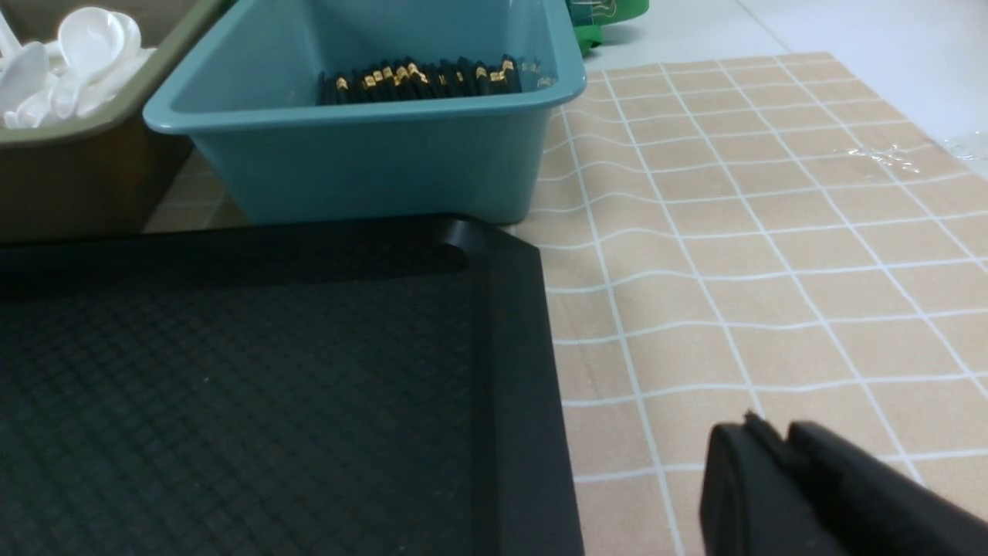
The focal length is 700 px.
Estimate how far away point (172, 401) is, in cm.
31.7
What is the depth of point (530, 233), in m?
0.41
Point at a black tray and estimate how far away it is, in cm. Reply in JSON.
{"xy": [279, 388], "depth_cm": 32.0}
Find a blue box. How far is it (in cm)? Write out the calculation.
Position in the image: (417, 157)
Endpoints: (143, 112), (550, 112)
Apparent size = 550 - 143 = 407 px
True size: about 20.6 cm
Distance = focal length * true size / apparent size = 700 * 20.6 / 407 = 35.4 cm
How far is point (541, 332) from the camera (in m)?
0.30
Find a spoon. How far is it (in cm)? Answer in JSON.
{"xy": [90, 29], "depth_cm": 48.6}
